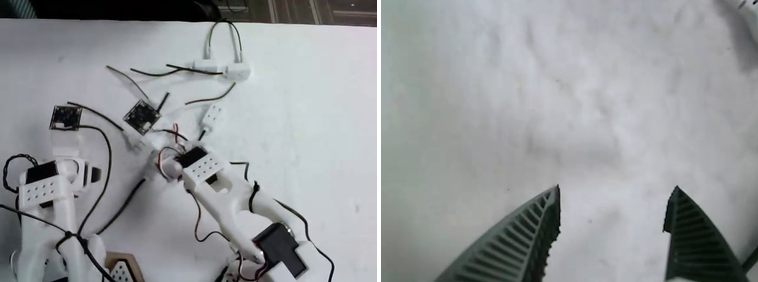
In this picture, how far from the camera is the spot at pixel (702, 137)? (in millimetres) Digits only. Answer: 148
The spot at pixel (516, 244) or the spot at pixel (447, 143), farther from camera? Answer: spot at pixel (447, 143)
How far off is the spot at pixel (681, 171) from the spot at pixel (447, 143)? (in millimetres) Digits only. Answer: 127
How much distance lies between the spot at pixel (702, 137) and the spot at pixel (516, 244), point to point? (in millimetres) Digits only. Answer: 105
What distance separates the spot at pixel (506, 67) from the camera? (in millimetres) Digits only. Answer: 161
Please tell me the depth of the spot at pixel (681, 171) as seen from the camera. (in millimetres) Digits only. Answer: 150
The spot at pixel (506, 67) is how far from the spot at pixel (413, 9)? (in millimetres) Digits only. Answer: 62
How far back from the lens is the spot at pixel (422, 155)? (in millimetres) Digits only. Answer: 172
